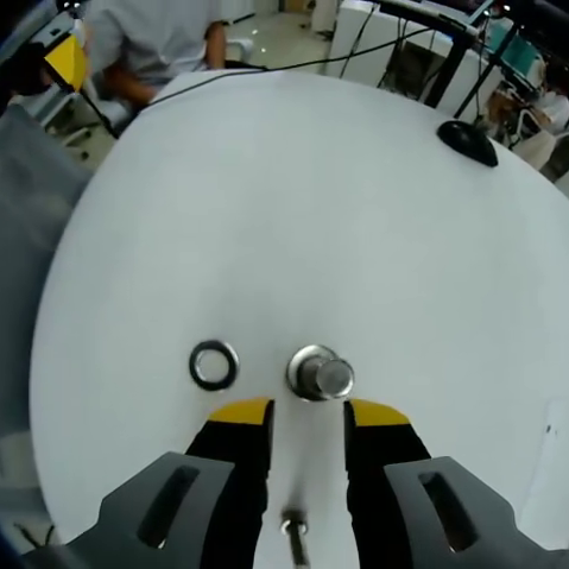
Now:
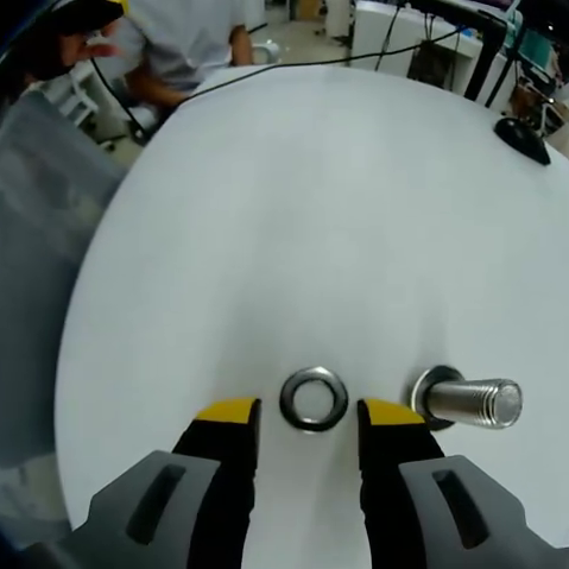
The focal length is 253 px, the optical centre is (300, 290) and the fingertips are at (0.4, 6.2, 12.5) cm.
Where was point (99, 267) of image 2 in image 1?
[74, 260]
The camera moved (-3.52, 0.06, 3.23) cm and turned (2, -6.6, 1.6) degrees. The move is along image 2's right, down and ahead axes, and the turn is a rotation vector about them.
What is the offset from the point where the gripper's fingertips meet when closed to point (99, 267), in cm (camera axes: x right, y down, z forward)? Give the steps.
Same point in image 1: (74, 260)
Lens distortion: too large to triangulate
Depth by eye ≈ 15.5 cm
Right of the camera ≈ -16.2 cm
Down from the camera ≈ -1.8 cm
From the fingertips = (right, down, depth) - fingertips = (-16.2, -1.8, 15.5) - (0.4, 6.2, 12.5) = (-16.6, -8.0, 3.0) cm
Between the fingers? no
